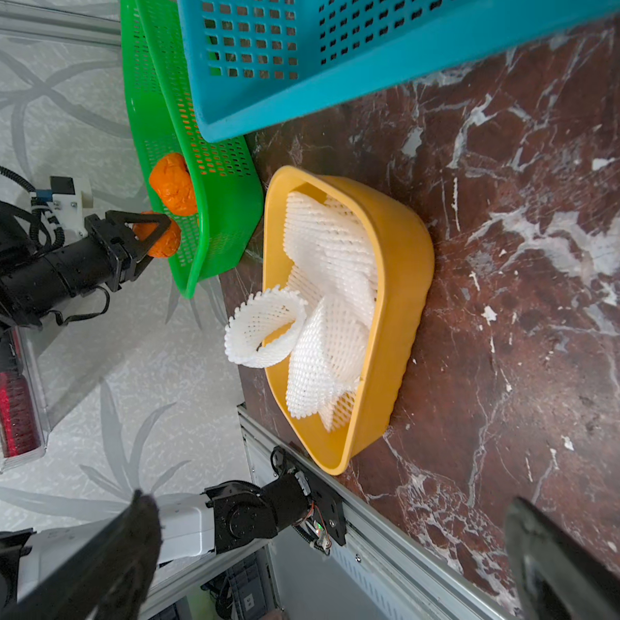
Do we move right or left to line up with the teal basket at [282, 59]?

left

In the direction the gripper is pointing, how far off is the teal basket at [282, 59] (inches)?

12.0 in

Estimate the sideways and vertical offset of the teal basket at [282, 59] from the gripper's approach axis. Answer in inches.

1.7 in to the left, 5.4 in up

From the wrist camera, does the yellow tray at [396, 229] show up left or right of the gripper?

right

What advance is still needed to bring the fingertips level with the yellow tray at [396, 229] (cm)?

16.0 cm

